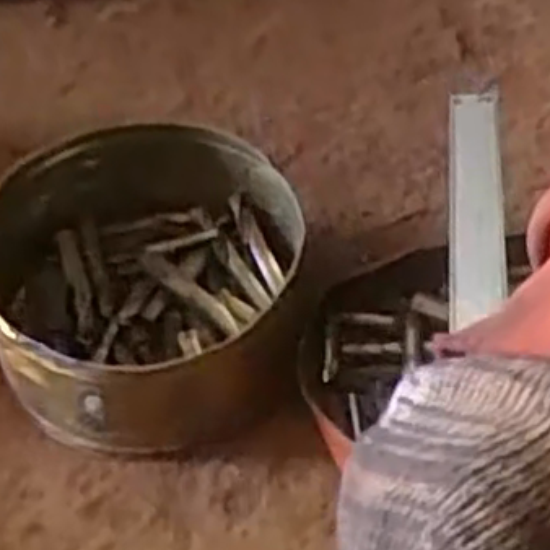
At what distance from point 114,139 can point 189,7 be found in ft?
0.707

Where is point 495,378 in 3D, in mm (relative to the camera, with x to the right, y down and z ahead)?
(56, 26, 266)

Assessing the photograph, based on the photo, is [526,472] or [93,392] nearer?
[526,472]

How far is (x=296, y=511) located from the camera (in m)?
0.568

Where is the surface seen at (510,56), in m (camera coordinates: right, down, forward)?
(0.181, -0.168, 0.831)

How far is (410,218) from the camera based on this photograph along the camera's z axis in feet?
2.355

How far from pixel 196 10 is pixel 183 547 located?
43.6 centimetres

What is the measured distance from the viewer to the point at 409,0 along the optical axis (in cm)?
85.9

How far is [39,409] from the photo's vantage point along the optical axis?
1.922 ft

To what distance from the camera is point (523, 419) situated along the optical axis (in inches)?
9.97

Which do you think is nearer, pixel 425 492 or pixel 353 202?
pixel 425 492

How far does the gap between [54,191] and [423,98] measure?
293 mm

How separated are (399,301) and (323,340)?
5.4 centimetres

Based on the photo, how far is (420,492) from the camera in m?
0.242

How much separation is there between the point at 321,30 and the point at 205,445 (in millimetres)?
377

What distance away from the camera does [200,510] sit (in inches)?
22.59

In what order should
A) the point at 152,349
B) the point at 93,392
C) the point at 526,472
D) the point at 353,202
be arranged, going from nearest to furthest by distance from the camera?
1. the point at 526,472
2. the point at 93,392
3. the point at 152,349
4. the point at 353,202

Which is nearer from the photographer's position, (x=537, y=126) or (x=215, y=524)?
(x=215, y=524)

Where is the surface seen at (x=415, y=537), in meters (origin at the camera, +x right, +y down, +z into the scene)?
(0.032, 0.060, 0.238)

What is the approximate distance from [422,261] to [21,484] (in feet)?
0.865

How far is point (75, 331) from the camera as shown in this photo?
617 mm

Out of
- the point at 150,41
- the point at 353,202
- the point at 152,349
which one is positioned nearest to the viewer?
the point at 152,349

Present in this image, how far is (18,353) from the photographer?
55.4 cm
